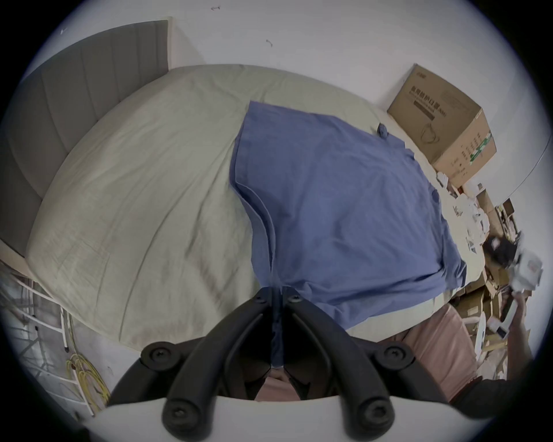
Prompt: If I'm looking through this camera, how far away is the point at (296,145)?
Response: Close to 287 mm.

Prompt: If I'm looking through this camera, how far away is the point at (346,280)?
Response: Close to 167 mm.

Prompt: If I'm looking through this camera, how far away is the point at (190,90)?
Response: Close to 360 mm.

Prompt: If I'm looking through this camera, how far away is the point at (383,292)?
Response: Close to 170 mm.

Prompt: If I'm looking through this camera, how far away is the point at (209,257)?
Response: Close to 165 mm.

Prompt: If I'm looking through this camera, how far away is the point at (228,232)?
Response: Close to 183 mm.

